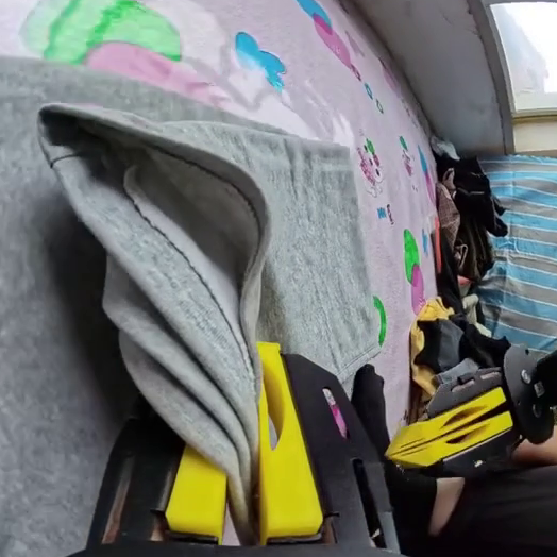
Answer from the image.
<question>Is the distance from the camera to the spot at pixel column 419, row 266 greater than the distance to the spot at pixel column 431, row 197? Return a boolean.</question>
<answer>False</answer>
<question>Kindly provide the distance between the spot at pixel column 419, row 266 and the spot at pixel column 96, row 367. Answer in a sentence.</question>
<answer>In the real scene, the spot at pixel column 419, row 266 and the spot at pixel column 96, row 367 are separated by 70.0 cm, point to point.</answer>
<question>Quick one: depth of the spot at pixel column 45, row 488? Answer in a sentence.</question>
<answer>The spot at pixel column 45, row 488 appears at a camera distance of 8.6 cm.</answer>
